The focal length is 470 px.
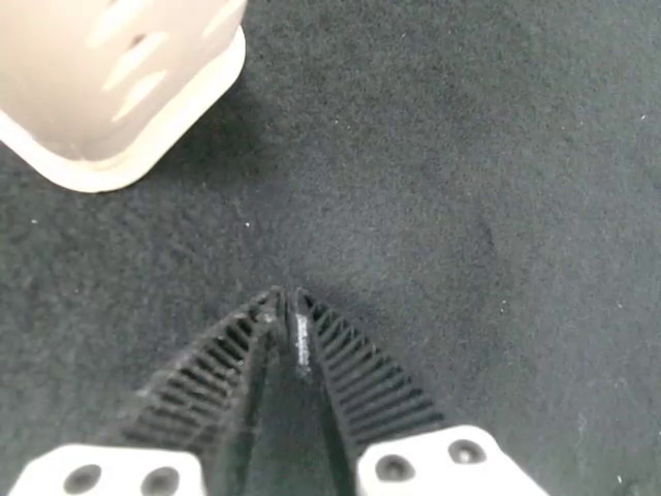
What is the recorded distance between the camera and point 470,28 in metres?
0.179

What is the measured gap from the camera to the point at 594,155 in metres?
0.193

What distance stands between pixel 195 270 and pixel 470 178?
0.102 meters

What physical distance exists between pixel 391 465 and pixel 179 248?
0.086 meters

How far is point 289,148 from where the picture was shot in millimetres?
150

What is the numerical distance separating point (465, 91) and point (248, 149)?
0.086 m

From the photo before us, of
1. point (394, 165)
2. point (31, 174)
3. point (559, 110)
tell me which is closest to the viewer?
point (31, 174)

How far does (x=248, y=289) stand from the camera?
0.140m

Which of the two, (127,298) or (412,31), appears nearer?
(127,298)

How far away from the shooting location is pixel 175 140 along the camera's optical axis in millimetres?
136

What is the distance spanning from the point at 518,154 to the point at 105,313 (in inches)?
6.01

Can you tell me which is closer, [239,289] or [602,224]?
[239,289]

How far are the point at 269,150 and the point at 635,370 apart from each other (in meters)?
0.169

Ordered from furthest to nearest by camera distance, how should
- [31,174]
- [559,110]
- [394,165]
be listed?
1. [559,110]
2. [394,165]
3. [31,174]

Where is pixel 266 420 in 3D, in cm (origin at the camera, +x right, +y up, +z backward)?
(-1.7, -5.2, -13.6)

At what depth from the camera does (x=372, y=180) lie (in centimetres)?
15.8

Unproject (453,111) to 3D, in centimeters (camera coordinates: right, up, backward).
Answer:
(4.7, 4.7, -17.2)

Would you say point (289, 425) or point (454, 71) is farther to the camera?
point (454, 71)

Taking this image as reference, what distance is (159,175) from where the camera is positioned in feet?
0.445

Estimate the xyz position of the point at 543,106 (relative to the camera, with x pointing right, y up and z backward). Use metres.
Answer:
(0.087, 0.052, -0.187)

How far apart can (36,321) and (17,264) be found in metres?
0.016

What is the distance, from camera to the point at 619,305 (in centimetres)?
18.9

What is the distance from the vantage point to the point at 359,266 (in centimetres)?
15.3
